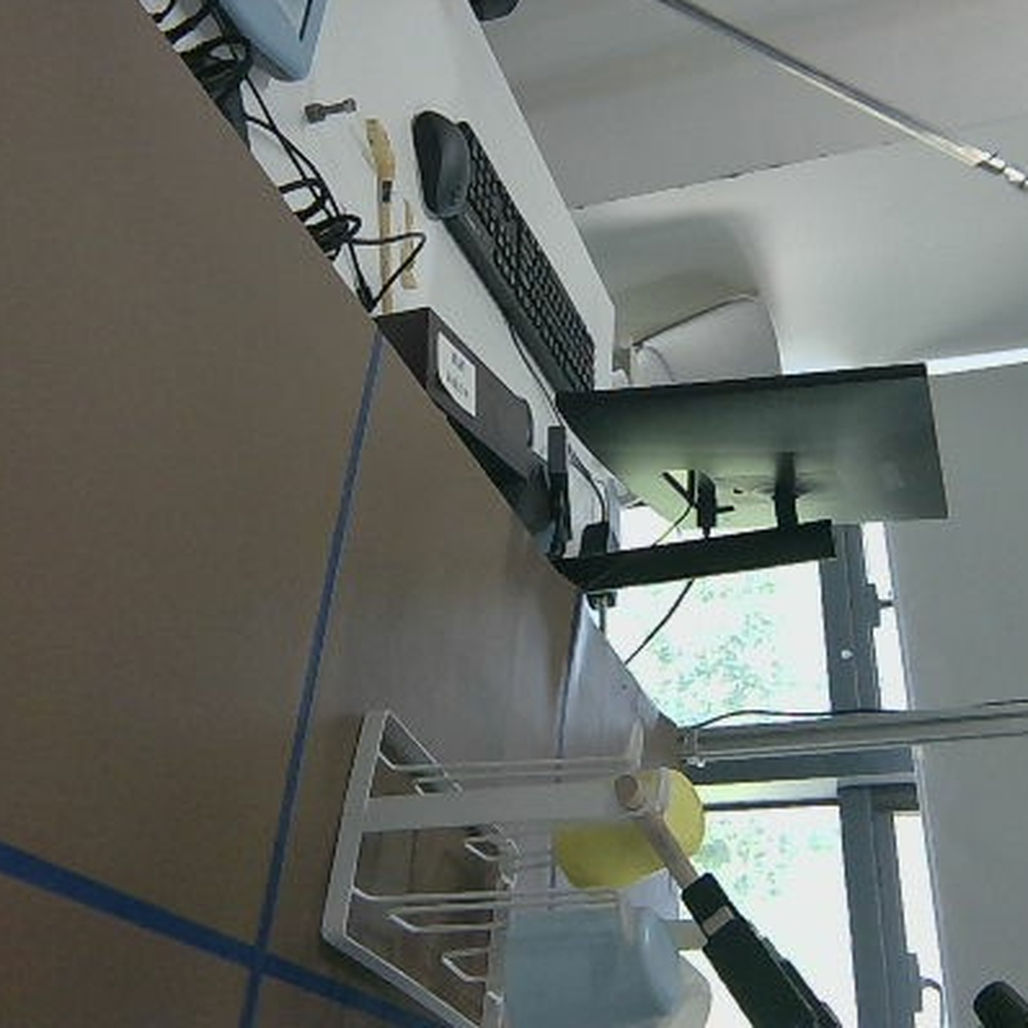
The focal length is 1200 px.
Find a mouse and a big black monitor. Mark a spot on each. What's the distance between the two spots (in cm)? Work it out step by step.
Mouse: pixel (440, 143), depth ≈ 119.3 cm
Big black monitor: pixel (789, 458), depth ≈ 115.5 cm
Offset in the image plane ≈ 46.1 cm
Depth offset = 119.3 - 115.5 = 3.8 cm
Straight-line distance = sqrt(offset in the image plane^2 + depth offset^2) = sqrt(46.1^2 + 3.8^2) = 46.3 cm
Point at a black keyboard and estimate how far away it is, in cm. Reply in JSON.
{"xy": [497, 241], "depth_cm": 132.6}
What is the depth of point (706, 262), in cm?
259.0
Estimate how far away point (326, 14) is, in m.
1.05
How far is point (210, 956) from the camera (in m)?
0.55
